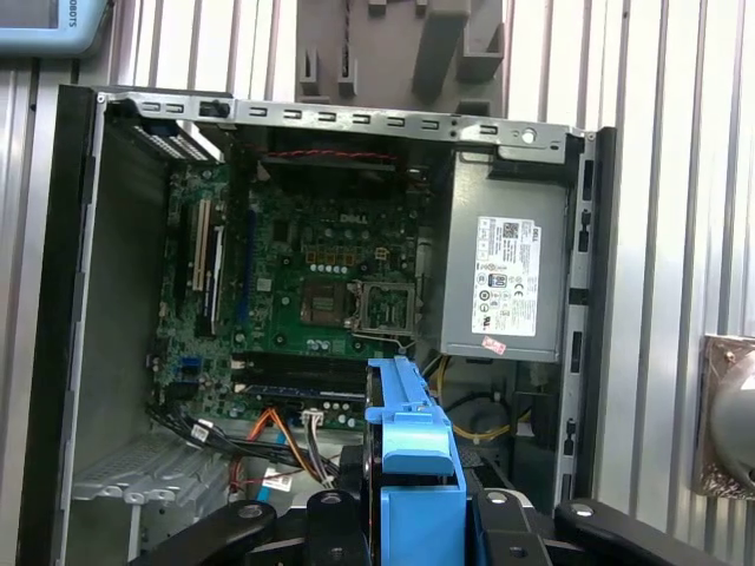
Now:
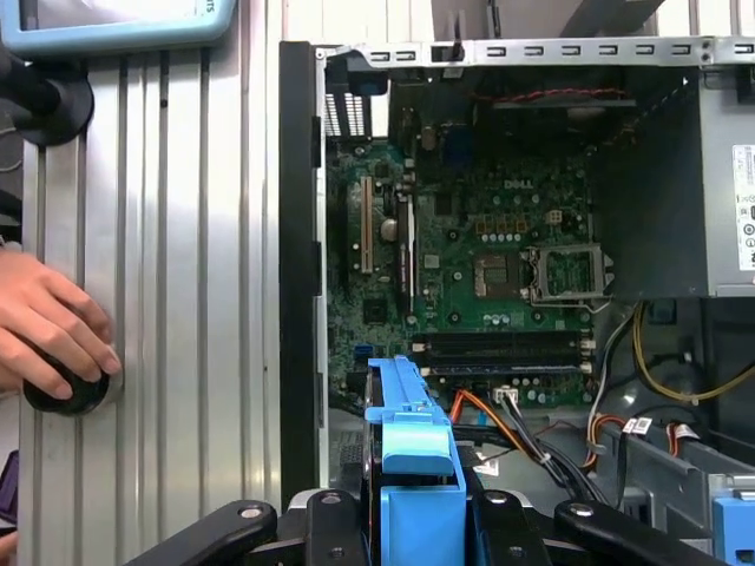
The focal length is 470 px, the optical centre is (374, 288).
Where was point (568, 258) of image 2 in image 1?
[393, 294]
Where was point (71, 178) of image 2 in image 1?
out of view
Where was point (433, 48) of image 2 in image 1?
[202, 104]
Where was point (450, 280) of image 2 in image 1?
[278, 303]
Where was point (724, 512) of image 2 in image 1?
hidden
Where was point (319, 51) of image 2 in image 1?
[100, 95]
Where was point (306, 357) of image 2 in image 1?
[56, 376]
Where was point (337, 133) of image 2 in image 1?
[181, 157]
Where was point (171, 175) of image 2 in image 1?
[34, 178]
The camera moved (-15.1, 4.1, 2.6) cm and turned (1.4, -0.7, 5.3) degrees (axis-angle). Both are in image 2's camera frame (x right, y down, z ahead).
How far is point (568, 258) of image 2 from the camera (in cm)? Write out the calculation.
In image 1: (393, 294)
Lens distortion: small
With the camera's turn undone = (393, 294) rotated by (-1.4, 0.7, -5.3) degrees = (400, 303)
Parallax in x = 400 - 568 = -168 px
Pixels from centre = 400 - 374 = 26 px
Depth = (focal length * move right - pixels from centre * move ahead) / parallax = (470 * (-15.1) - 26 * 2.6) / (-168) = (-7097 - 67.6) / (-168) = -7164.6 / (-168) = 42.6 cm
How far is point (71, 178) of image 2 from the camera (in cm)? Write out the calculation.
In image 1: out of view, so can't triangulate
Estimated depth ≈ 45.2 cm
